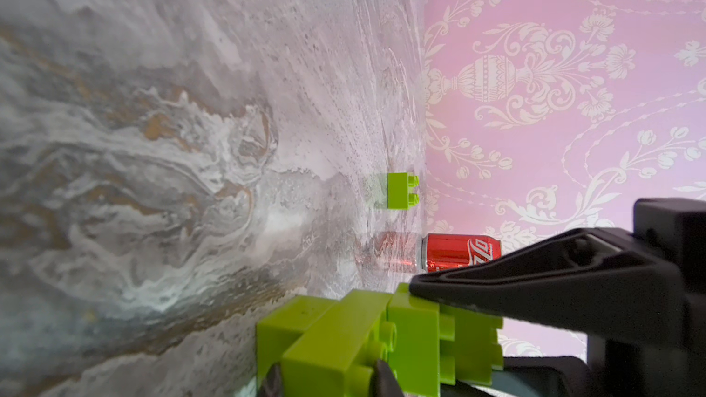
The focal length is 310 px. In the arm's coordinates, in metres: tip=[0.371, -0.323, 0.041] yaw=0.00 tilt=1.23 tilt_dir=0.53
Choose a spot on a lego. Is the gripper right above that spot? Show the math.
Lego: at (331, 335)
Spot straight below the gripper: (250, 357)
Error right in the picture ≈ 0.002 m
Error up in the picture ≈ 0.010 m
Picture right, in the arm's axes = (cos(yaw), sin(yaw)) = (cos(0.00), sin(0.00)) = (1.000, 0.000)
Picture up, in the arm's axes = (-sin(yaw), cos(yaw)) = (0.000, 1.000)
Move = error right · picture right + error up · picture up = 0.002 · (1.000, 0.000) + 0.010 · (0.000, 1.000) = (0.002, 0.010) m
Goal = tip + move = (0.371, -0.323) + (0.002, 0.010) = (0.373, -0.313) m
Length of the move = √(0.002² + 0.010²) = 0.010 m
Lined up (within 0.02 m)? 0.010 < 0.02, so yes
